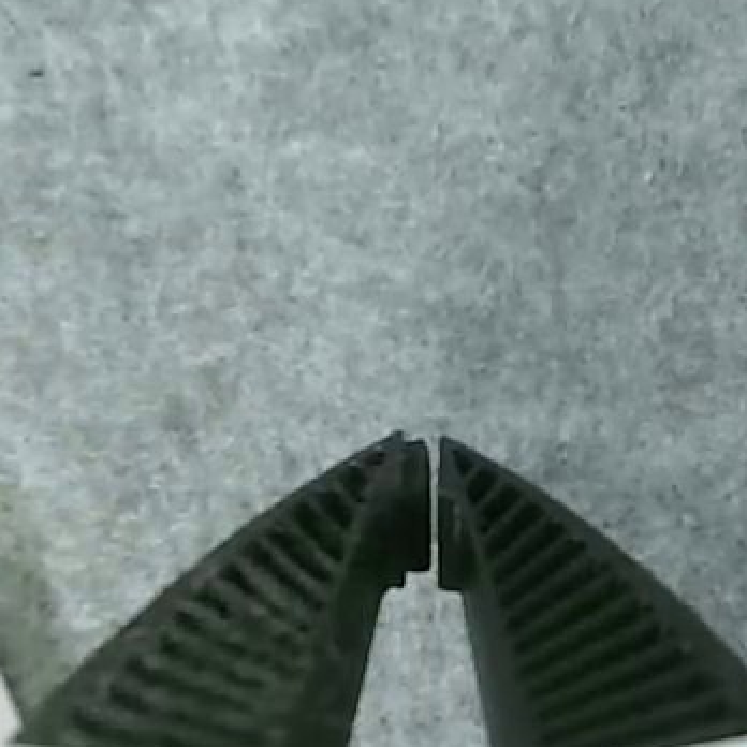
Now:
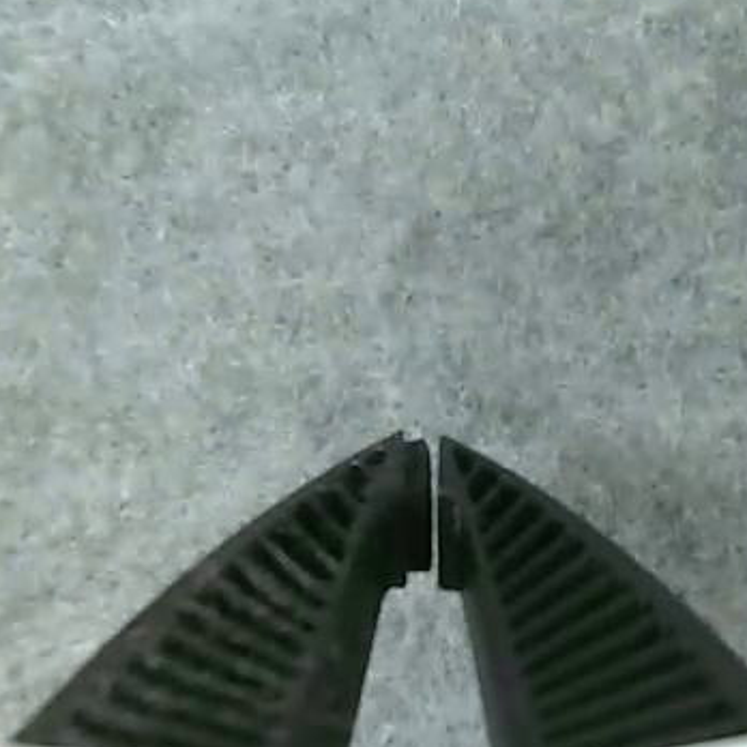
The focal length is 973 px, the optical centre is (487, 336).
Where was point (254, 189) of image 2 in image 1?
out of view
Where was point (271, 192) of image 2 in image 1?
out of view
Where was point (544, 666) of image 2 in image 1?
on the gripper
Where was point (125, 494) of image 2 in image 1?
[562, 435]
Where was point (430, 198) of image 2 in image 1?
out of view
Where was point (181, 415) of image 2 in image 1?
[632, 366]
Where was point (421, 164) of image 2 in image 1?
out of view
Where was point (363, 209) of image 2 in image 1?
out of view
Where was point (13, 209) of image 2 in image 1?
[501, 121]
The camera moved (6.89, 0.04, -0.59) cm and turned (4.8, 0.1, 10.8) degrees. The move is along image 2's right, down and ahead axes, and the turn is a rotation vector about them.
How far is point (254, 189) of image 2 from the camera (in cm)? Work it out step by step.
Match in image 1: out of view, so can't triangulate
Depth by eye ≈ 15.0 cm
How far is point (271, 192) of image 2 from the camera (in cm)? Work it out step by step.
Match in image 1: out of view, so can't triangulate
Depth by eye ≈ 15.0 cm
